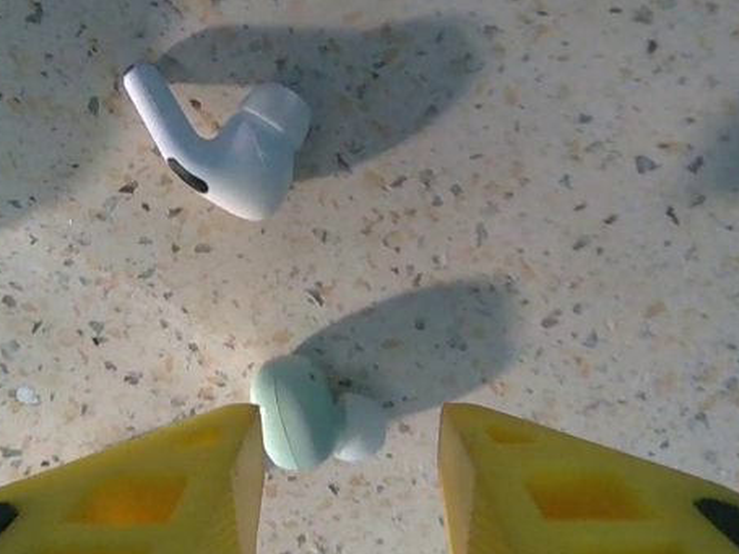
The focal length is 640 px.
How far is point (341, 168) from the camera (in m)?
0.114
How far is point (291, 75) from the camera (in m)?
0.109
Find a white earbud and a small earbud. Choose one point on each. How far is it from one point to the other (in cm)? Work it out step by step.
White earbud: pixel (239, 168), depth ≈ 9.8 cm
Small earbud: pixel (309, 429), depth ≈ 11.1 cm
Difference across the image ≈ 4.6 cm
Depth difference = 11.1 - 9.8 = 1.3 cm
Distance = sqrt(difference across the image^2 + depth difference^2) = sqrt(4.6^2 + 1.3^2) = 4.8 cm
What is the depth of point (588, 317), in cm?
12.4
